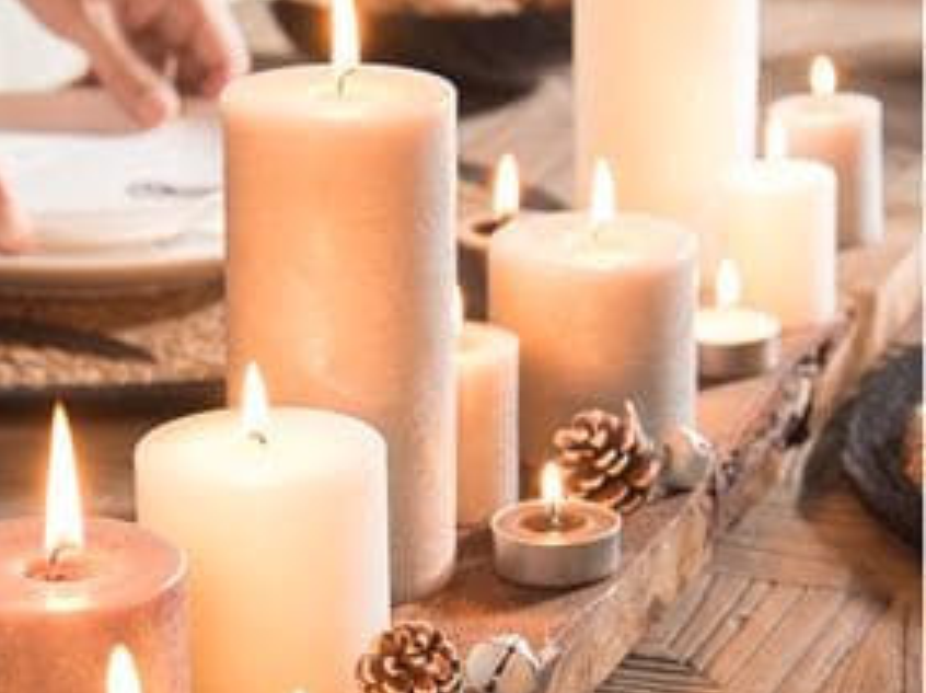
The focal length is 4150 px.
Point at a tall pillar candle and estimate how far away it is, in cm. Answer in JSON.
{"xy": [352, 270], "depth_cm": 143.3}
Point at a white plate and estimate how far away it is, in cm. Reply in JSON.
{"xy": [83, 201], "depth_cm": 183.5}
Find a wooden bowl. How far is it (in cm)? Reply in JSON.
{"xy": [444, 44], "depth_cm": 209.0}
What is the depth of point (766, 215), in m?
1.717
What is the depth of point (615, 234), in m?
1.569
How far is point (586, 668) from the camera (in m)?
1.459
